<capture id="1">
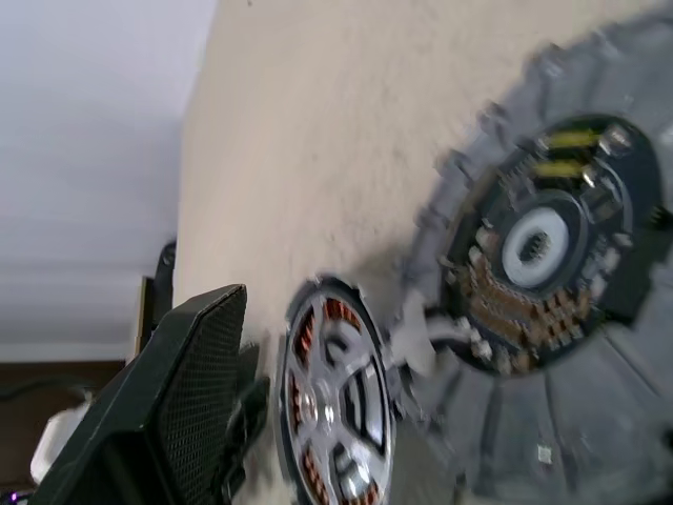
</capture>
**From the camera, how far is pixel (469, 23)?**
15.9 cm

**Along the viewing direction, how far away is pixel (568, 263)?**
9.4 cm

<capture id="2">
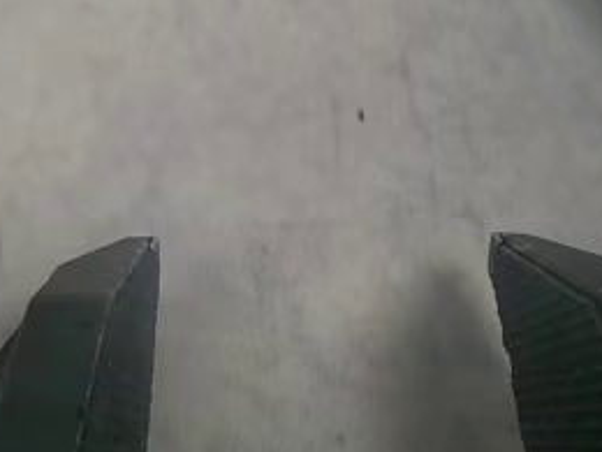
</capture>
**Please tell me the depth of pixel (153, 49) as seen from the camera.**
11.6 cm

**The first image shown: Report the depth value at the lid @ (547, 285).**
9.9 cm

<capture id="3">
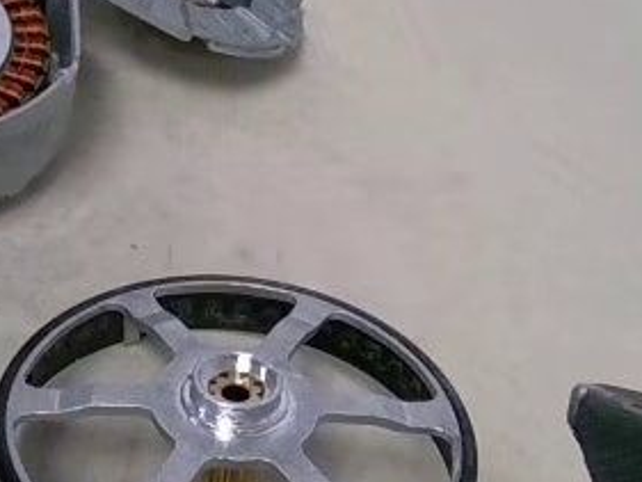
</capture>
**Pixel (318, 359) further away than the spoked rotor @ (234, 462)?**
Yes

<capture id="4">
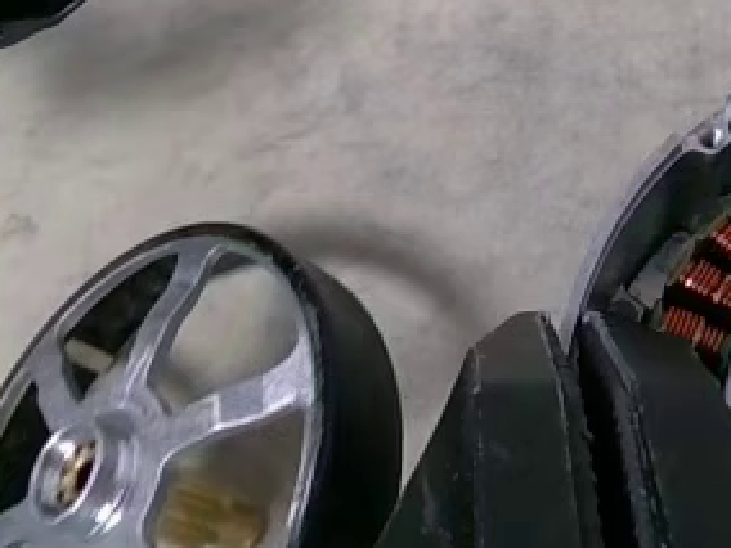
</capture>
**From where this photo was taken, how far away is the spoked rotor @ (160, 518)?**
14.4 cm

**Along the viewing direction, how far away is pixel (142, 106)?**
20.2 cm

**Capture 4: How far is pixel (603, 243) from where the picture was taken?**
12.7 cm

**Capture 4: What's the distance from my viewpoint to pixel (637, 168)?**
15.5 cm

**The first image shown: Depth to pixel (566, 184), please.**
9.7 cm

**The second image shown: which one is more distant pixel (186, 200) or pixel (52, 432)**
Pixel (186, 200)

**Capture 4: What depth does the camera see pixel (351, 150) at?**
17.8 cm

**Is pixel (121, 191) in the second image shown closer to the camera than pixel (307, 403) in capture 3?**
Yes

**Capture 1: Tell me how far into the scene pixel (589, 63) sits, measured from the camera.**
9.3 cm

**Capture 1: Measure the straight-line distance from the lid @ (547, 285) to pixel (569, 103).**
4.3 cm

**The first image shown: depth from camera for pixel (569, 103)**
9.7 cm

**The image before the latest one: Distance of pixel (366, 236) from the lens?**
22.5 cm

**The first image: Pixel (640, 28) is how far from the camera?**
8.5 cm

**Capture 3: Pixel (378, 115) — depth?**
26.2 cm

